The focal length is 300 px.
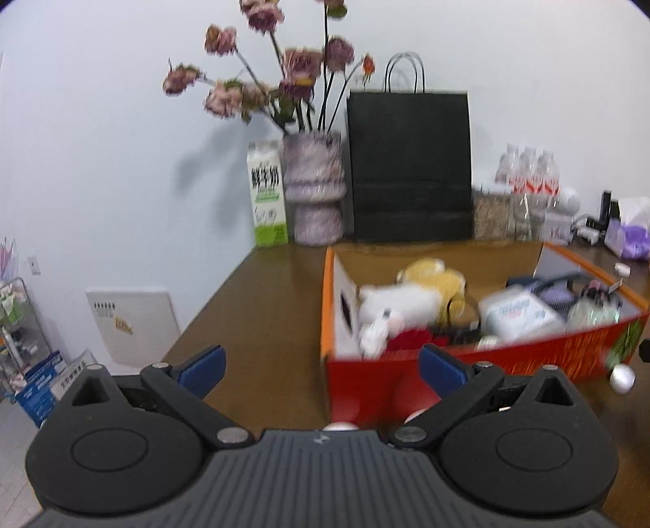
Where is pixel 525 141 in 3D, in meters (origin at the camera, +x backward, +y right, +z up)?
(-0.611, 0.533, 0.343)

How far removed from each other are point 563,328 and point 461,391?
0.732 feet

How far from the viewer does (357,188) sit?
1.975ft

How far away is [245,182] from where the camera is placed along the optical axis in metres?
0.726

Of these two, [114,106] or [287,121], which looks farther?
[114,106]

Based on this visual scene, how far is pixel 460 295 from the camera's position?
30.0cm

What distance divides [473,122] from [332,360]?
0.710 meters

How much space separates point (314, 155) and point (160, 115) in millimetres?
488

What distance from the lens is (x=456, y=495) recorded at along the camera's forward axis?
3.9 cm

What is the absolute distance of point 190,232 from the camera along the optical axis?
0.789m

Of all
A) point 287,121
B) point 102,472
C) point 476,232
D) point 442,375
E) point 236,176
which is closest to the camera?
point 102,472

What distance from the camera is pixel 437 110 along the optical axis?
52.3cm

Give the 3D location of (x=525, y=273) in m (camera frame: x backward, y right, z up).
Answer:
(-0.387, 0.307, -0.003)

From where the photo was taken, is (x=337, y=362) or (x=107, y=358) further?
(x=107, y=358)

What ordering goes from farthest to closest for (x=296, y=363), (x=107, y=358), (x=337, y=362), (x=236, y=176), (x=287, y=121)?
(x=107, y=358) → (x=236, y=176) → (x=287, y=121) → (x=296, y=363) → (x=337, y=362)

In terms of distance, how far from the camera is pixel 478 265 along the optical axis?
1.261 ft

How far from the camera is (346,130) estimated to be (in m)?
0.646

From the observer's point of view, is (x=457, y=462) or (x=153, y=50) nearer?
(x=457, y=462)

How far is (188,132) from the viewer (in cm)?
68.7

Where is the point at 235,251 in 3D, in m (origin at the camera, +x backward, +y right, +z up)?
(-0.797, -0.237, 0.057)

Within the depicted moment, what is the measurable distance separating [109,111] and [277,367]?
93.0cm

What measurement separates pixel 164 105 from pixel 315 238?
570 millimetres

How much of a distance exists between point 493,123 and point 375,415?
74.1cm
